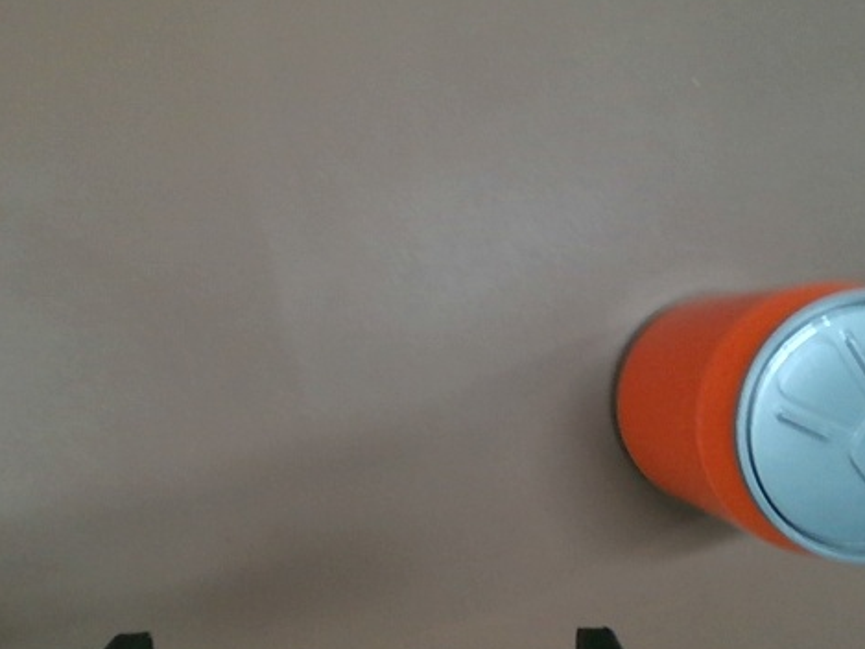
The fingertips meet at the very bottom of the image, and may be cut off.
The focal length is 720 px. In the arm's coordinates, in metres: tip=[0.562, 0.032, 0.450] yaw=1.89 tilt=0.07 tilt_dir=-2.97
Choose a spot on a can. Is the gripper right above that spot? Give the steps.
Can: at (814, 419)
Where the gripper would land: (391, 426)
Error right in the image: about 0.256 m
Error up in the image: about 0.021 m
Image right, in the arm's axes = (cos(yaw), sin(yaw)) = (cos(1.89), sin(1.89)) = (-0.314, 0.949)
Image up, in the arm's axes = (-sin(yaw), cos(yaw)) = (-0.949, -0.314)
Move = error right * image right + error up * image up = 0.256 * (-0.314, 0.949) + 0.021 * (-0.949, -0.314) = (-0.100, 0.236) m
New position = tip + move = (0.562, 0.032) + (-0.100, 0.236) = (0.462, 0.268) m
Length of the move = sqrt((-0.100)^2 + 0.236^2) = 0.256 m
Lined up (within 0.02 m)? 0.256 >= 0.02, so no
